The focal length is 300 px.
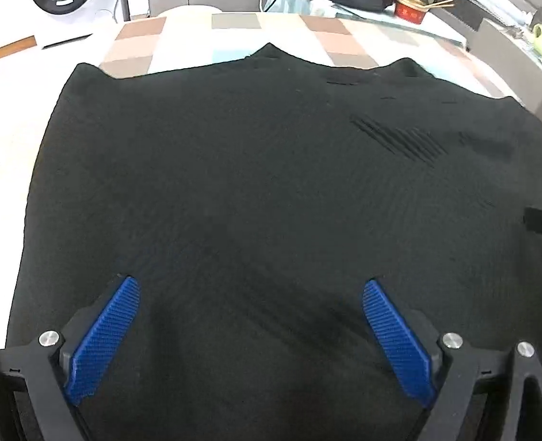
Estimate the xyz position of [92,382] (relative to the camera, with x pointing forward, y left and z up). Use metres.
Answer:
(0.062, 0.048, -0.047)

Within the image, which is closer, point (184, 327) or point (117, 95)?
point (184, 327)

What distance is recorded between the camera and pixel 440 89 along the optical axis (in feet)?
0.81

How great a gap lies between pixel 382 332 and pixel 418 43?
453mm

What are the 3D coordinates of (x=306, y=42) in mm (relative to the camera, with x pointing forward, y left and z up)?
(299, -46, 205)

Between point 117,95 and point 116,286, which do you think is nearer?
point 116,286

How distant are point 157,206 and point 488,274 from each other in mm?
192

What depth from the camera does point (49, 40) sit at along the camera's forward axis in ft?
3.60

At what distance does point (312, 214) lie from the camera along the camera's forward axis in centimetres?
14.8

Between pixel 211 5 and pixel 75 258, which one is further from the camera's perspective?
pixel 211 5

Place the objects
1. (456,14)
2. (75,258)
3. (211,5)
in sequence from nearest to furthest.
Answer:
(75,258) < (211,5) < (456,14)

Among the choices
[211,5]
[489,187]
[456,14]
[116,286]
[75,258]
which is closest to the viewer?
[116,286]

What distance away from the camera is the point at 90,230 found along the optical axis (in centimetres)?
12.4

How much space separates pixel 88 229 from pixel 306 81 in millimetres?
190

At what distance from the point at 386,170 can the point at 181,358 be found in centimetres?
15.2

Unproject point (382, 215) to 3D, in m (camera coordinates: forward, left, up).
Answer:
(0.153, -0.060, 0.002)

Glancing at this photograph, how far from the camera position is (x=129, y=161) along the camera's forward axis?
5.89 inches

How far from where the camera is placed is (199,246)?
0.13m

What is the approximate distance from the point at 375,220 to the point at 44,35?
1919 millimetres

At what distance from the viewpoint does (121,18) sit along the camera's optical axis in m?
1.16

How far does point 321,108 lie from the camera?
0.20 metres

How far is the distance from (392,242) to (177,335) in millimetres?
111

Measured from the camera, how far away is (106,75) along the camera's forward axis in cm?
19.6
